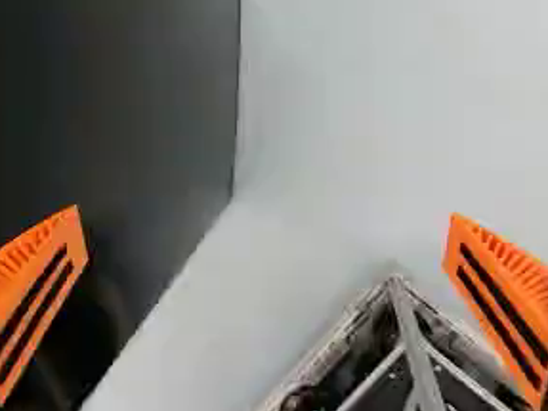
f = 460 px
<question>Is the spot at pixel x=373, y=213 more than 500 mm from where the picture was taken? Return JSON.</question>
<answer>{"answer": true}</answer>
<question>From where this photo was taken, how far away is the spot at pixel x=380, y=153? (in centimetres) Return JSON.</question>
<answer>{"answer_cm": 90.5}</answer>
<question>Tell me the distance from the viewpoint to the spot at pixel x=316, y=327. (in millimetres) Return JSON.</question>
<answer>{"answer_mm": 1025}</answer>
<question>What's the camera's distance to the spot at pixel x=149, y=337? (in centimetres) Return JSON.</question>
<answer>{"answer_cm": 109.3}</answer>
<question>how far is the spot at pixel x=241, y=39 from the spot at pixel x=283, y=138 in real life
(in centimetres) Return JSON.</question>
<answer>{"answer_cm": 21.9}</answer>
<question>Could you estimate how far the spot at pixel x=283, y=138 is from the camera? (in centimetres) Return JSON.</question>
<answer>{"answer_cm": 92.2}</answer>
